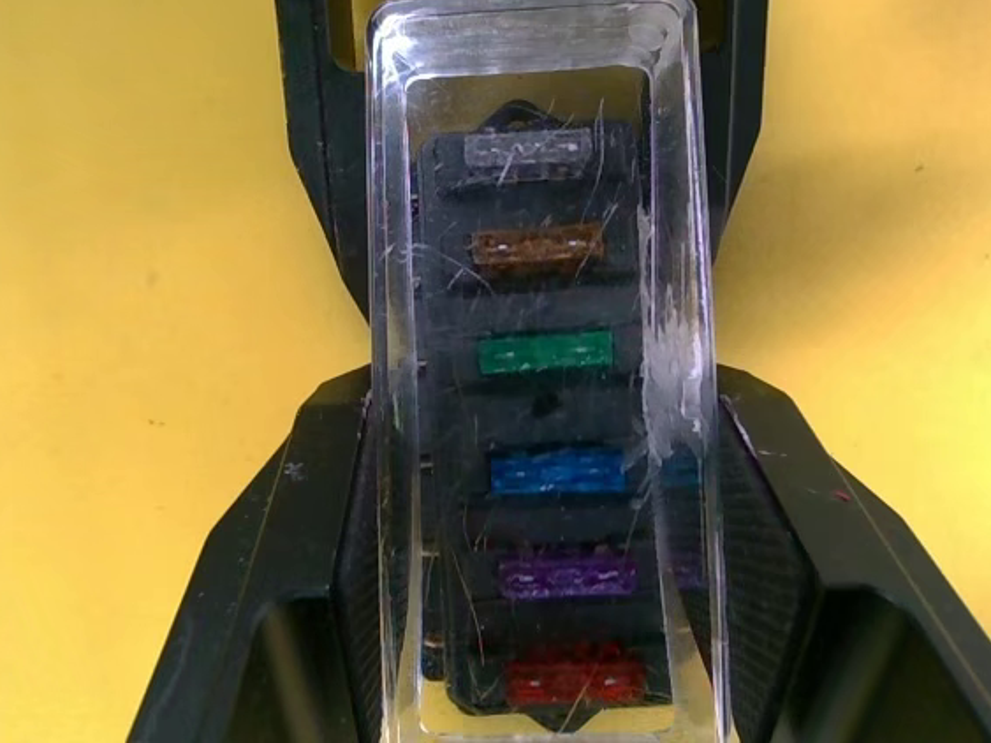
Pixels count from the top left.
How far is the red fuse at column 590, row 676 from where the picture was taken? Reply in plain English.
In this image, the depth of the red fuse at column 590, row 676 is roughly 0.090 m.
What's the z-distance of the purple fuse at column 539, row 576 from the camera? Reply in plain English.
In this image, the depth of the purple fuse at column 539, row 576 is roughly 0.089 m.
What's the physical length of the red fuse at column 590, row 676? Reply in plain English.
The real-world length of the red fuse at column 590, row 676 comes to approximately 0.018 m.
